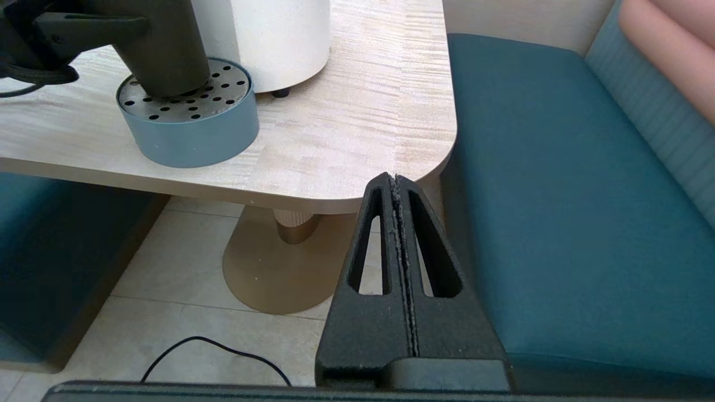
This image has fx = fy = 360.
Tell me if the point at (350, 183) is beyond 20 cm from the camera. Yes.
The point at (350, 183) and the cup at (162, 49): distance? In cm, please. 19.4 cm.
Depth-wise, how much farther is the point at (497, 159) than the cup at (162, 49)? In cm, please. 55.4 cm.
